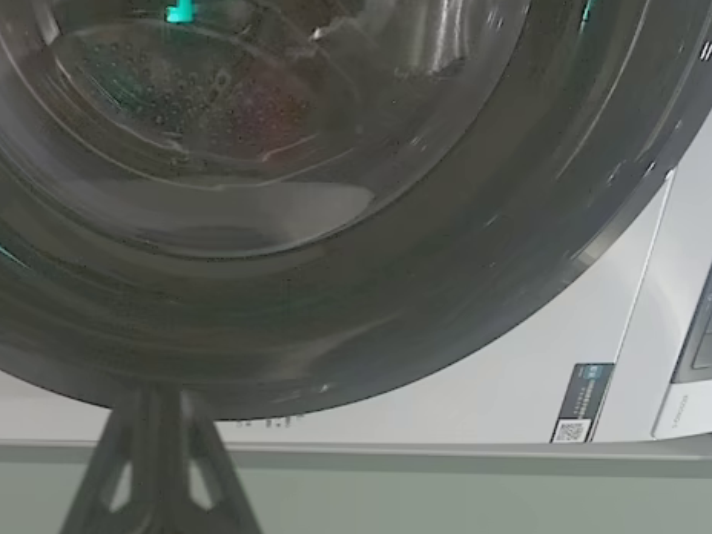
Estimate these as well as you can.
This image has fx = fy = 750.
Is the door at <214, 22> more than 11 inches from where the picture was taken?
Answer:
Yes
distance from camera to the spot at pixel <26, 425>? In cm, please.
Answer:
50.7 centimeters
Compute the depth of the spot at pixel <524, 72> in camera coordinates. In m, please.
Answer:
0.426 meters
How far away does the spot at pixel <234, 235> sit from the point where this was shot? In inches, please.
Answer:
18.7 inches
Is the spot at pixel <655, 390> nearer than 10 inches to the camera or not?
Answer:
No
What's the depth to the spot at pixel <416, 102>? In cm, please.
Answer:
43.1 centimeters
